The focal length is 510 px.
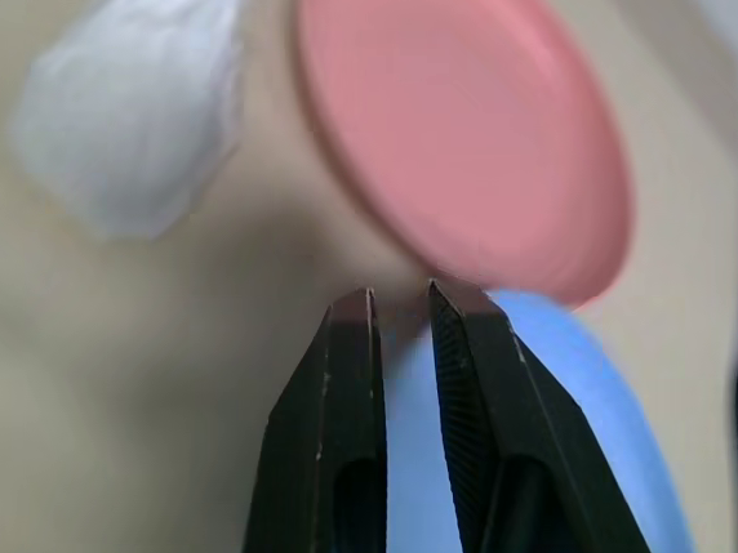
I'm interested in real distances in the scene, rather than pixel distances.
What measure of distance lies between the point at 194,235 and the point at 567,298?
6.72 inches

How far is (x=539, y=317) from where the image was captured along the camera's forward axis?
219 millimetres

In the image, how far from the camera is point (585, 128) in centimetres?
30.8

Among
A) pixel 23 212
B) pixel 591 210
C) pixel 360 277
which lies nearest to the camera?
pixel 23 212

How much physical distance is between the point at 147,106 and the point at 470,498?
12.9 cm

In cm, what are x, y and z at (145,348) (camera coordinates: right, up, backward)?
(-6.2, -2.0, -13.9)

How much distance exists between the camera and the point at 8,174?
133 mm

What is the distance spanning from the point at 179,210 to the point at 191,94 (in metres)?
0.035

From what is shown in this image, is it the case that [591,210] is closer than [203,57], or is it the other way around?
[203,57]

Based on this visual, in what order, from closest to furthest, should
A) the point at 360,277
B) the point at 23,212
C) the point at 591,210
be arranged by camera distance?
the point at 23,212
the point at 360,277
the point at 591,210

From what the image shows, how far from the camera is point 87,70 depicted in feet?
0.442

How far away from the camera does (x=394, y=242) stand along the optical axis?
20.2cm

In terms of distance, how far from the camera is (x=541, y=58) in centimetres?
30.7

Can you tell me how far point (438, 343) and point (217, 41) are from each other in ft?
0.393

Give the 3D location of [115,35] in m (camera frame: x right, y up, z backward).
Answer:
(-0.070, 0.067, -0.137)

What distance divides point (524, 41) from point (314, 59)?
16.4 cm

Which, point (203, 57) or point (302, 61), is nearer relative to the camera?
point (203, 57)

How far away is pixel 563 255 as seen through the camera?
0.856 ft

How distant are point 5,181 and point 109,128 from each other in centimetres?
3.1

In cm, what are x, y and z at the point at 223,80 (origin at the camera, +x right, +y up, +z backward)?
(-4.4, 6.0, -15.2)

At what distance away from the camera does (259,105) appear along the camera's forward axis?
7.26 inches

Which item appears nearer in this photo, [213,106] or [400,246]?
[213,106]

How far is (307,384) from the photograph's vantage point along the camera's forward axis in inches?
2.66
